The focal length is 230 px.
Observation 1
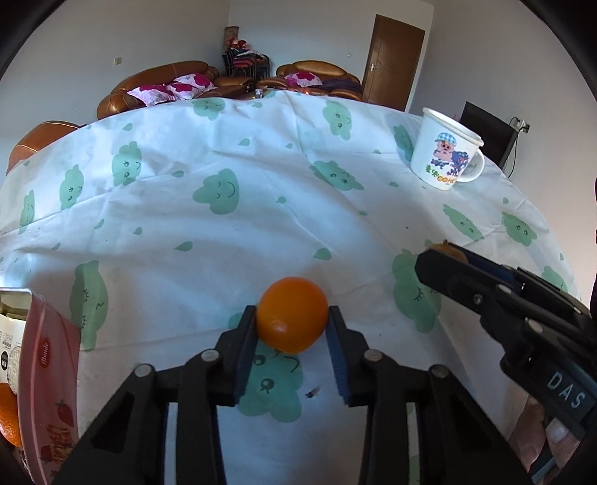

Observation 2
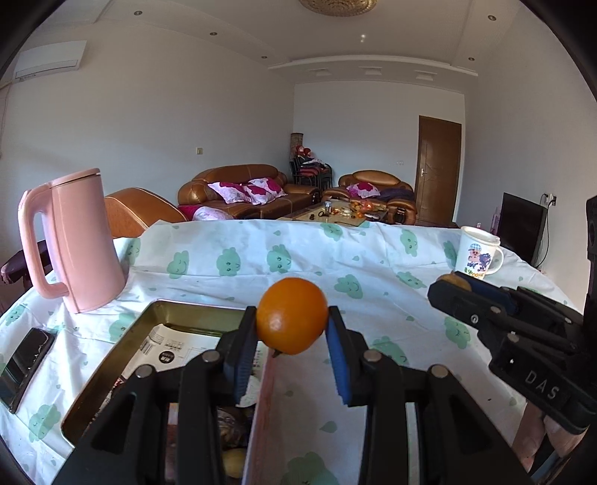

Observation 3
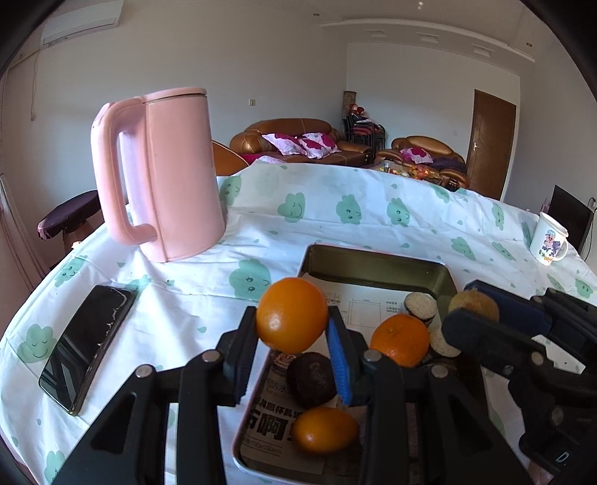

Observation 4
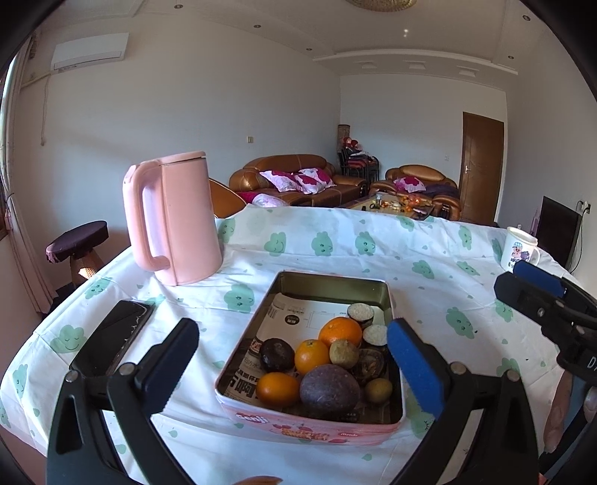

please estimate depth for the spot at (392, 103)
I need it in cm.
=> 346.6 cm.
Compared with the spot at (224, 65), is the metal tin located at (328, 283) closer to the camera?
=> Yes.
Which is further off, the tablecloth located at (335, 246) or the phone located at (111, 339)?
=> The tablecloth.
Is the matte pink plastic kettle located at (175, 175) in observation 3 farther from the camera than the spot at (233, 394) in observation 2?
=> Yes.
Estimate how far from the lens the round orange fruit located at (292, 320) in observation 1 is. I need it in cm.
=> 9.9 cm.
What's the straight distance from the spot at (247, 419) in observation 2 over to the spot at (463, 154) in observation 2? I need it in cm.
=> 491.7 cm.
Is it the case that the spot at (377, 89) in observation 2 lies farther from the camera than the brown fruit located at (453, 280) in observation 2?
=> Yes.
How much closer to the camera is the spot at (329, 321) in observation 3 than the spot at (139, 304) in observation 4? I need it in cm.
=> 18.3 cm.
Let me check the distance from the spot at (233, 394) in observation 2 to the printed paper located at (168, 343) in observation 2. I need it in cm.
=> 21.1 cm.
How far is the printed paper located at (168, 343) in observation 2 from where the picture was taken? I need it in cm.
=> 22.5 cm.
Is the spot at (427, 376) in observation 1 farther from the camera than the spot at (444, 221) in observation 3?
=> No.
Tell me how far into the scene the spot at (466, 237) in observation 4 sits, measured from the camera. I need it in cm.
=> 45.2 cm.
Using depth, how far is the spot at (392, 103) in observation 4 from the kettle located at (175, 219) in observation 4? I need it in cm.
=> 484.1 cm.
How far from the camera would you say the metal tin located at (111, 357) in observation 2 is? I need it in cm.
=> 14.7 cm.
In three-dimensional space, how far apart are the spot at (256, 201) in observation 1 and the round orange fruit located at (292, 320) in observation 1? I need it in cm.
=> 12.4 cm.
